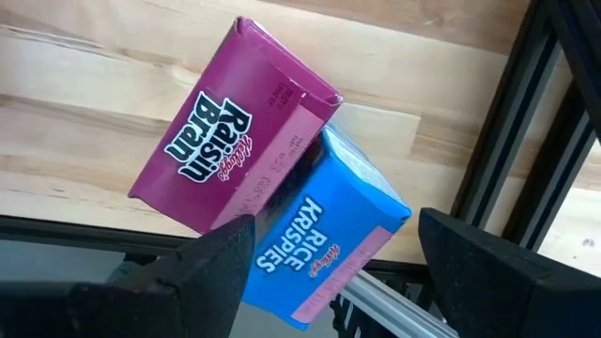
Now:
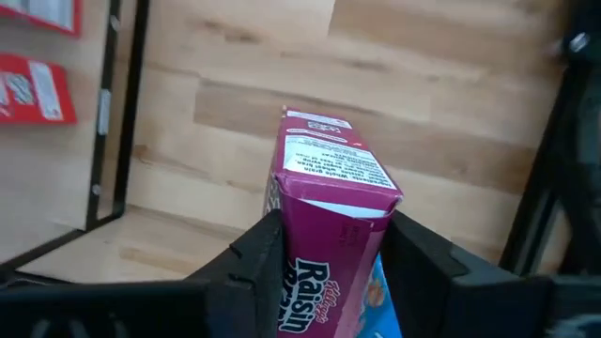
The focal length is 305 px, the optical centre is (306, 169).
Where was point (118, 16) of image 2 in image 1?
out of view
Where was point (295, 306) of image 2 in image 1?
moved
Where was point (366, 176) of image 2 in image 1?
moved
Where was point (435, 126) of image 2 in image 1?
out of view
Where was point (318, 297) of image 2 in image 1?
moved
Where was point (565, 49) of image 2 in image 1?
out of view
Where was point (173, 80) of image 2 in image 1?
out of view
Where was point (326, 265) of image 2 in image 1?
moved
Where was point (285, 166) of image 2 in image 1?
moved
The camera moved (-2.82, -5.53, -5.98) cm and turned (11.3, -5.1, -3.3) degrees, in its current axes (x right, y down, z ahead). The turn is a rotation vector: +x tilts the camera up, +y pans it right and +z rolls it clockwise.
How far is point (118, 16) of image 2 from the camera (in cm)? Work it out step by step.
Match in image 1: out of view, so can't triangulate
Depth by eye ≈ 22.8 cm
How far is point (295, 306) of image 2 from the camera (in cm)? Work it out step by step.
Match in image 1: it moved, so can't triangulate
Depth by eye ≈ 10.0 cm
